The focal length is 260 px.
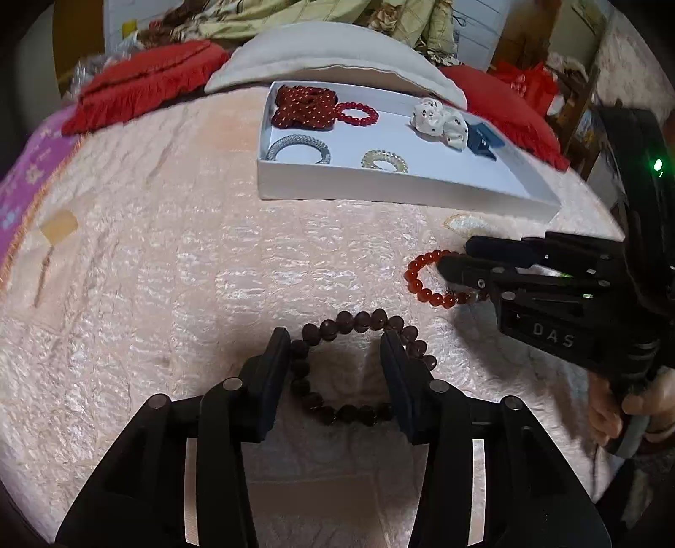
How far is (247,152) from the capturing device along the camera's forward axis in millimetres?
207

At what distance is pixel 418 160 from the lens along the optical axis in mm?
240

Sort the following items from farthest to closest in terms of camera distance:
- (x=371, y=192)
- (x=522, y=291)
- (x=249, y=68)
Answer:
1. (x=249, y=68)
2. (x=371, y=192)
3. (x=522, y=291)

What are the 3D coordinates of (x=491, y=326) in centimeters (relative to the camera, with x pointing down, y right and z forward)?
(3.3, 10.3, 14.7)

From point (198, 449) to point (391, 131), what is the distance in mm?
325

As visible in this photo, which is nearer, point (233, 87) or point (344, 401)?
point (344, 401)

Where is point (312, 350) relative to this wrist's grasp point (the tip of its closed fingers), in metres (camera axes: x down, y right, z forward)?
(0.002, -0.010, -0.006)

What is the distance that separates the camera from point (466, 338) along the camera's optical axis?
14.0 centimetres

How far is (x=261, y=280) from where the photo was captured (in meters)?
0.142

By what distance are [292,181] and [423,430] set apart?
0.161 meters

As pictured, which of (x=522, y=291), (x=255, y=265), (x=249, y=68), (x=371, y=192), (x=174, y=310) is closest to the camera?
(x=522, y=291)

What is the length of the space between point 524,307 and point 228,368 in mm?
134

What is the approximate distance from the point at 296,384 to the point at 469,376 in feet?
0.317

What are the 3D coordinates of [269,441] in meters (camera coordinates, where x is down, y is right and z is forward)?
(0.074, -0.029, 0.098)

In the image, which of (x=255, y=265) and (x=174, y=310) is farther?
(x=255, y=265)

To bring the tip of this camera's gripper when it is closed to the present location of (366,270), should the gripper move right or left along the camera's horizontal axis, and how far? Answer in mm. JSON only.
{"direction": "right", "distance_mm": 20}

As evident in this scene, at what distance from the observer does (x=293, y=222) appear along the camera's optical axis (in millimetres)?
168

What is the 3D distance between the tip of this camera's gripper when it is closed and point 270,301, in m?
0.040

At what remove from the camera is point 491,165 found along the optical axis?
280 mm

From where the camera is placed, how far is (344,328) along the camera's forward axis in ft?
0.437

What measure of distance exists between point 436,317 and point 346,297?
0.055 metres

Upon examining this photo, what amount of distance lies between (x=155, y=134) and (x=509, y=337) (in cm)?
39.7

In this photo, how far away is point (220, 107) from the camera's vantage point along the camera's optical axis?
25.4cm

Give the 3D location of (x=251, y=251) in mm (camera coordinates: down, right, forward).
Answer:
(-15, -50, 151)

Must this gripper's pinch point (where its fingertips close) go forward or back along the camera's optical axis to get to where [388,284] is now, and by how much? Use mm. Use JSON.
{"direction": "forward", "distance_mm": 22}

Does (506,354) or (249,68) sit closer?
(506,354)

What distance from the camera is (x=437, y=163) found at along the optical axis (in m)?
0.244
